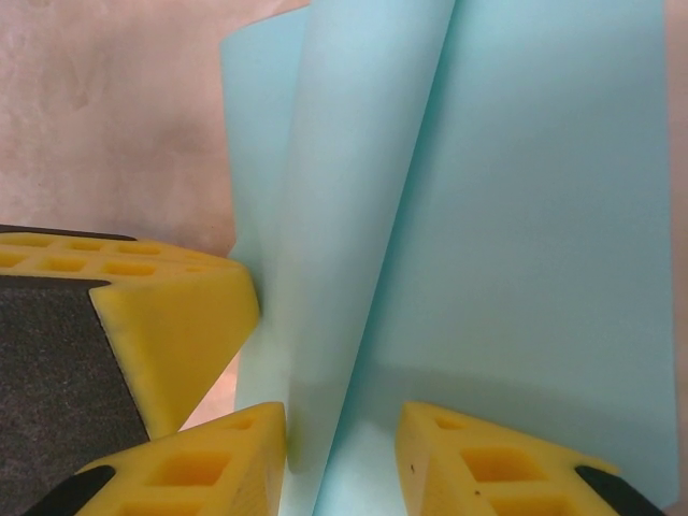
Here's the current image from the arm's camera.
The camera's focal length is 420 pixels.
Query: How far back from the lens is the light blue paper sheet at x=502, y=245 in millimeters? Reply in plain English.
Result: The camera is separated from the light blue paper sheet at x=502, y=245 by 76 millimetres.
